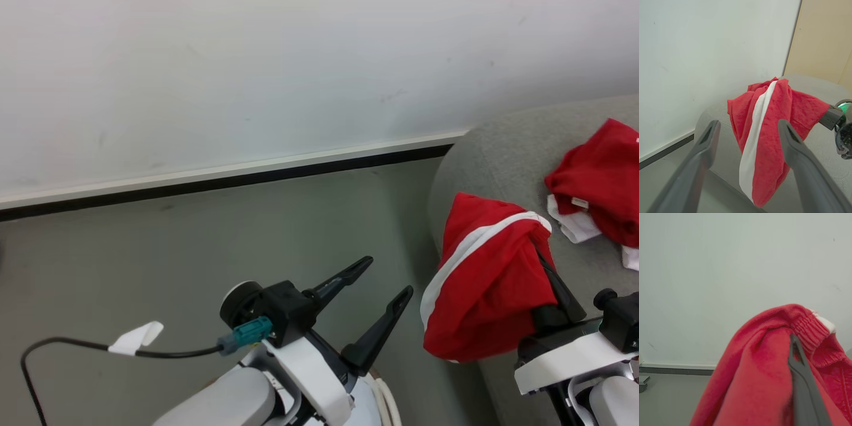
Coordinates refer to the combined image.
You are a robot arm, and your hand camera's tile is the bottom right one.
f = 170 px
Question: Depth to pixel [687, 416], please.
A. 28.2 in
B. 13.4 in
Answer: A

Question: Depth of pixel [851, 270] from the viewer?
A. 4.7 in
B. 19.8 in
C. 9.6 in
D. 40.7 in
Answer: B

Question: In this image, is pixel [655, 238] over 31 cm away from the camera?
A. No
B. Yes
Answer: B

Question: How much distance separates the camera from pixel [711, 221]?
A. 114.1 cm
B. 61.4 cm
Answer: B

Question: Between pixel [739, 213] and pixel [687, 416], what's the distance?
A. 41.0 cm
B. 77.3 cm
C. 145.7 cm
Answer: B

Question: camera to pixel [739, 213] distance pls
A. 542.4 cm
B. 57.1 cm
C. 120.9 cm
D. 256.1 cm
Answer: B

